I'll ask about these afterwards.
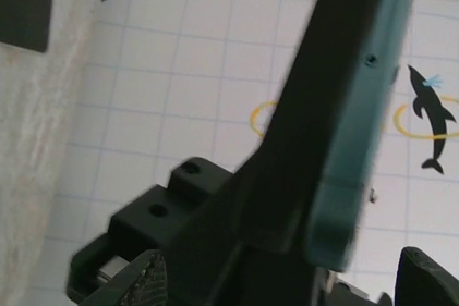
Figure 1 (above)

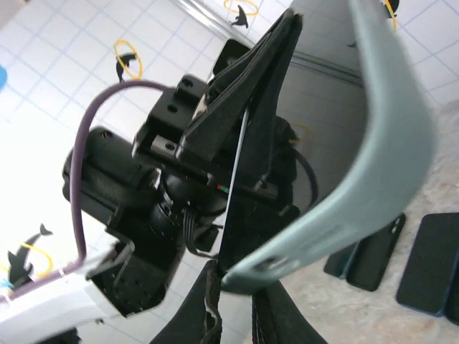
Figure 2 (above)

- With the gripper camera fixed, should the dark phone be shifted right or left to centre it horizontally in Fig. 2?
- left
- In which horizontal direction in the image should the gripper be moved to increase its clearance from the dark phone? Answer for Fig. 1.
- right
